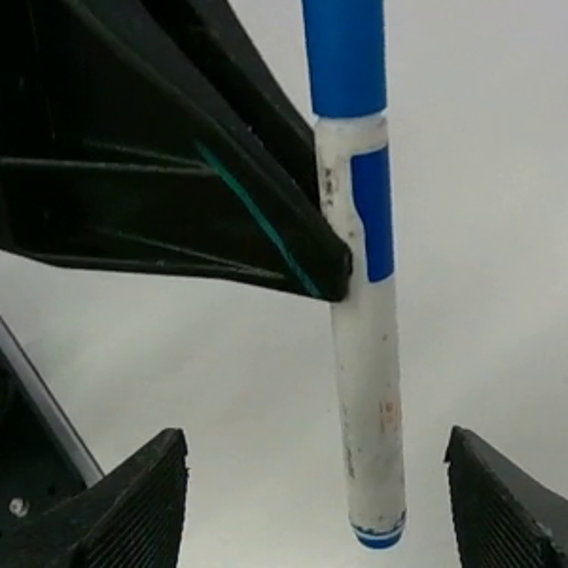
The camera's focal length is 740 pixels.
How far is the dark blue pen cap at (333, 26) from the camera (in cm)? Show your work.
Physical size ≈ 1.4 cm
Edge pixels: (305, 29), (383, 23)
Size in pixels = √((383 - 305)² + (29 - 23)²) = 78 px
Depth = focal length × physical size / size in pixels = 740 × 1.4 / 78 = 13.3 cm
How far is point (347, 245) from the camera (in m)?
0.152
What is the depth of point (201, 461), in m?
0.426
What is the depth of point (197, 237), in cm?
16.4
